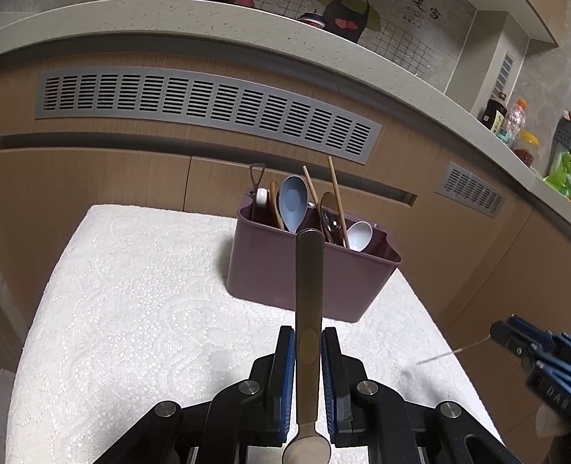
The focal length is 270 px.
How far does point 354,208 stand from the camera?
50.9 centimetres

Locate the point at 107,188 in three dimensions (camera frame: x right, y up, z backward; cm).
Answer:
(-29.8, 8.0, -38.4)

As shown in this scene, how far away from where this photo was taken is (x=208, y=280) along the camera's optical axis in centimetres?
32.0

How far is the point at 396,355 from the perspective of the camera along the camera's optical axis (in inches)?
11.78

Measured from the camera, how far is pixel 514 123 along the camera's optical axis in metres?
0.695

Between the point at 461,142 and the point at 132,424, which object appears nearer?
the point at 132,424

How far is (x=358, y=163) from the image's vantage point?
1.511ft

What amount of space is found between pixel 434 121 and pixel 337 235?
1.028 feet

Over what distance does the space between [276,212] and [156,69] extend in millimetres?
275

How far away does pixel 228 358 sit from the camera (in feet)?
0.783

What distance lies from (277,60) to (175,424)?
0.416 meters

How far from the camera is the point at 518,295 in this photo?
55.7cm

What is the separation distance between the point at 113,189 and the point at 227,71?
10.12 inches

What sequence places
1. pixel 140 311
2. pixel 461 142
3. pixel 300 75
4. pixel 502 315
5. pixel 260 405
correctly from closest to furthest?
pixel 260 405 → pixel 140 311 → pixel 300 75 → pixel 461 142 → pixel 502 315

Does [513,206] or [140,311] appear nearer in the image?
[140,311]

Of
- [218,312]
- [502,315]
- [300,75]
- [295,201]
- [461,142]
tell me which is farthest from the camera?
[502,315]

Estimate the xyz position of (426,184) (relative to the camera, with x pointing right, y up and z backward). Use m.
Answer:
(0.291, 0.105, -0.510)

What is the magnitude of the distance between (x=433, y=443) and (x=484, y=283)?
867 mm

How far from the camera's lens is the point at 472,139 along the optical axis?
436mm

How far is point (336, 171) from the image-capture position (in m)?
0.470

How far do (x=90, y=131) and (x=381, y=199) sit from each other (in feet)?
1.755

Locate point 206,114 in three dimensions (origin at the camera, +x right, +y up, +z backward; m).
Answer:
(-0.117, 0.174, -0.364)
